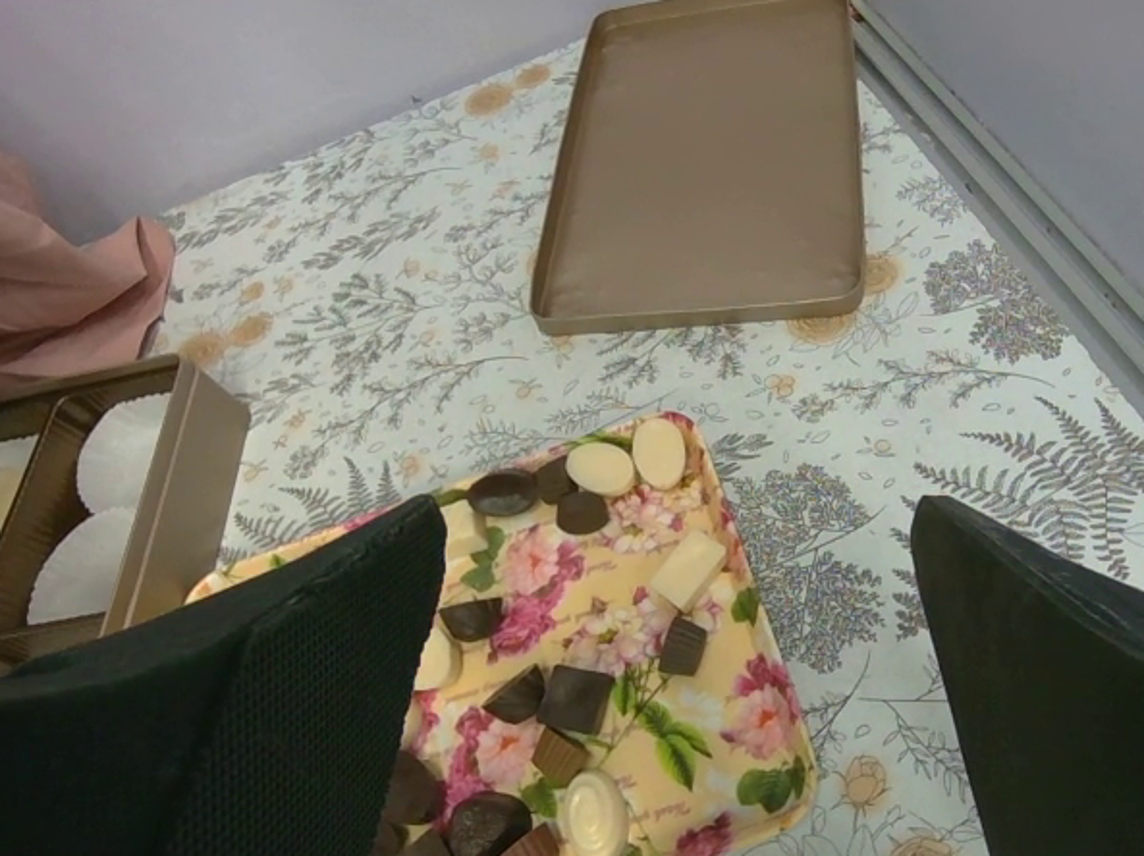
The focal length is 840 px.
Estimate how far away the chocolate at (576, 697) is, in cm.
35.8
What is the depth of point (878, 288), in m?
0.481
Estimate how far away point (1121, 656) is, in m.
0.080
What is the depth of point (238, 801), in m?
0.081
